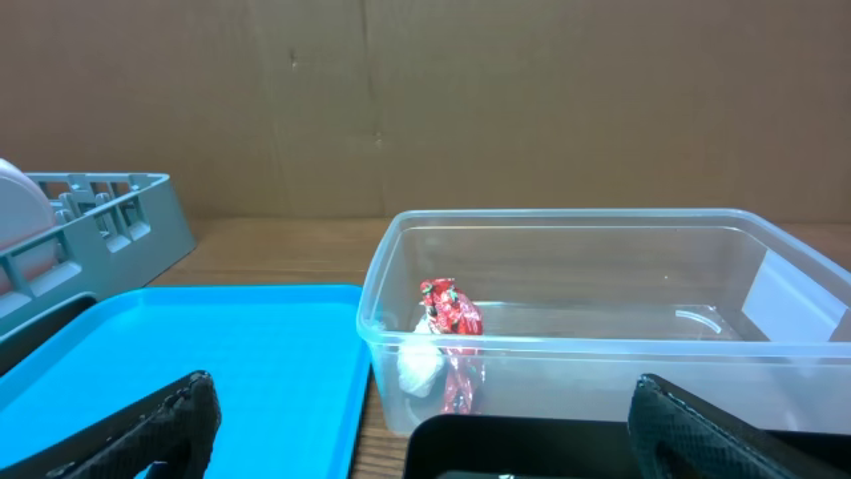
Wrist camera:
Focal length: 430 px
1. Estimate how far from the lens the red wrapper is. Answer in inches. Roughly is fine. Leave out the unit.
14
2. side-to-side offset of the red wrapper from fingertips
Answer in inches. Roughly is fine.
right 1
